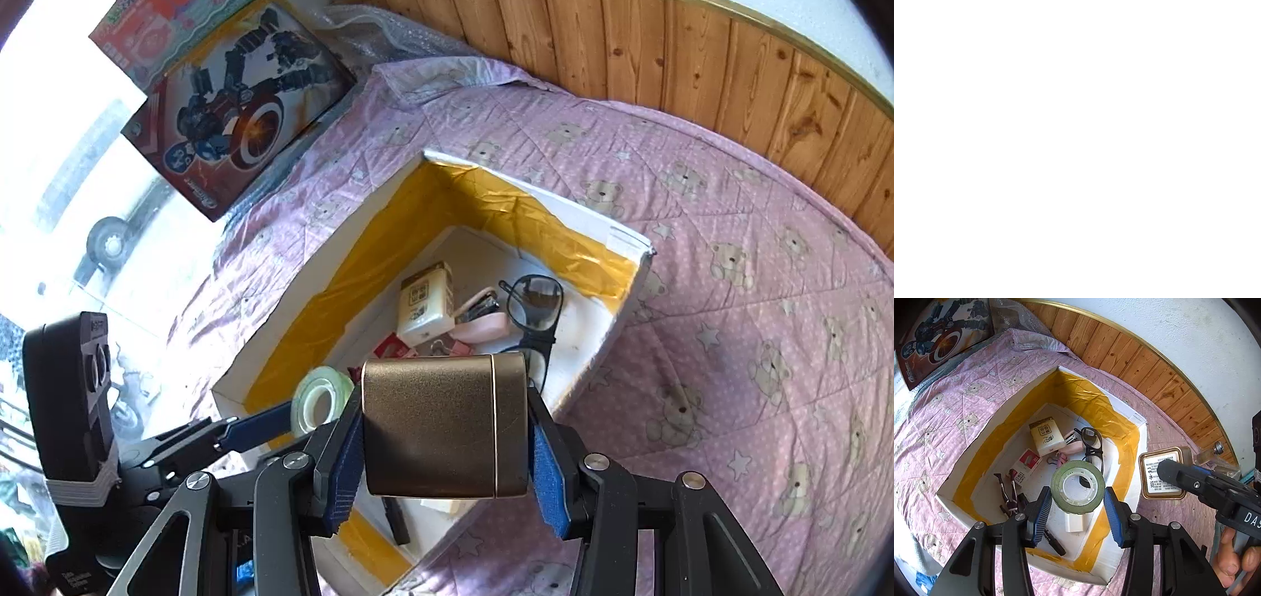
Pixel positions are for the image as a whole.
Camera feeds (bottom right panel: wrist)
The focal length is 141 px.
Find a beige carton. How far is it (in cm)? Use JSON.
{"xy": [1047, 435], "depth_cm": 26.0}
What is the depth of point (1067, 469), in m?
0.124
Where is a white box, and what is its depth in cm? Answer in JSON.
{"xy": [963, 456], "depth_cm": 12.2}
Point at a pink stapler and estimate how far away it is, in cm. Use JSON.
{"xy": [1074, 446], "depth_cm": 29.2}
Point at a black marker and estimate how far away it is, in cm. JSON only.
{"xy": [1056, 544], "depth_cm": 20.6}
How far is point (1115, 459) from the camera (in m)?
0.334
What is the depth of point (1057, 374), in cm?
26.1
